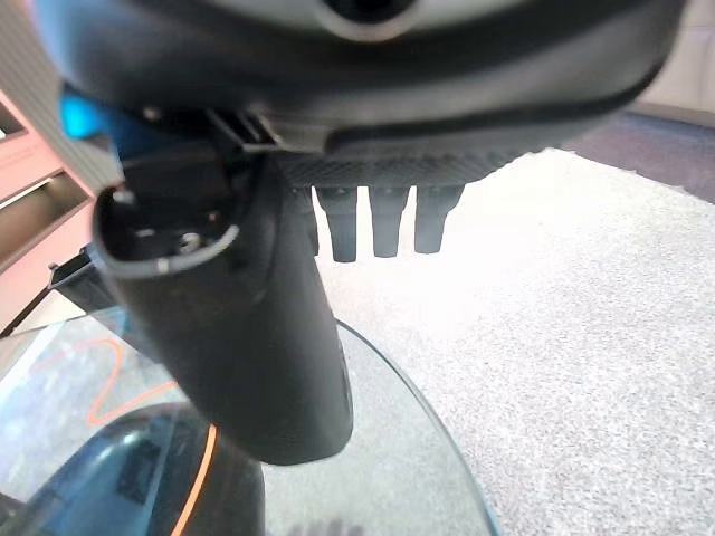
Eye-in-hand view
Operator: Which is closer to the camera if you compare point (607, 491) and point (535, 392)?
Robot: point (607, 491)
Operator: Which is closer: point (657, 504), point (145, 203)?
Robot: point (145, 203)
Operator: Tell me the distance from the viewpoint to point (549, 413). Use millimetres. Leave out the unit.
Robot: 450
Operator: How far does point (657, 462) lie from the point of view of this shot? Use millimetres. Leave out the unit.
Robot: 361
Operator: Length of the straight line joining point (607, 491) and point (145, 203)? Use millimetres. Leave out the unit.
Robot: 496
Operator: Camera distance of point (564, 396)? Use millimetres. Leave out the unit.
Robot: 457
